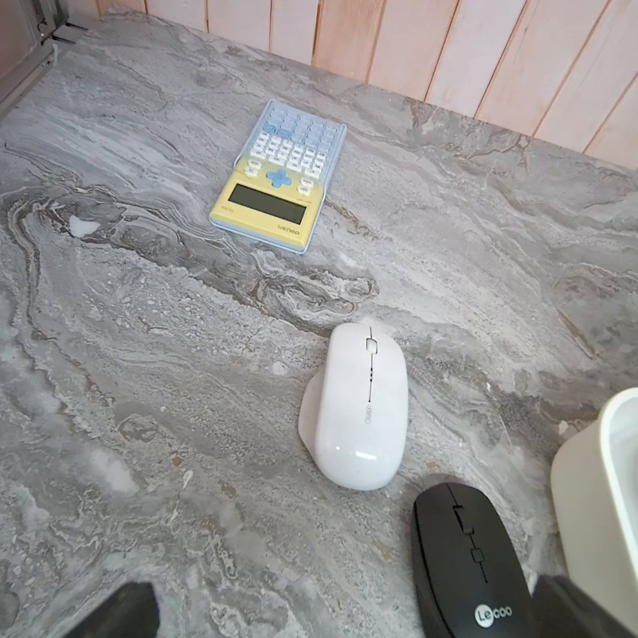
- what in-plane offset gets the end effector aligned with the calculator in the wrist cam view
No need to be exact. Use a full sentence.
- The horizontal and vertical correction to target the calculator is 5cm to the left and 7cm up.
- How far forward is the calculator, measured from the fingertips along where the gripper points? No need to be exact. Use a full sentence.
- Moving straight along its axis, the tool tip reaches the level of the calculator after 31cm.
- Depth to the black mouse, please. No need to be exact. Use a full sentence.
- In camera coordinates, the black mouse has a depth of 21cm.
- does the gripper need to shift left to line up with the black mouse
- No
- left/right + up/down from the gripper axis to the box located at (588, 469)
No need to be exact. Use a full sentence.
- The in-plane displacement from the gripper axis to the box located at (588, 469) amounts to 14cm to the right and 7cm down.
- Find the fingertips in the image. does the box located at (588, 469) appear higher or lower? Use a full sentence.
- The box located at (588, 469) is higher in the image.
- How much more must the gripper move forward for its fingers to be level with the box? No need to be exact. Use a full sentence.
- For the fingertips to be even with the box, the arm must advance 12cm.
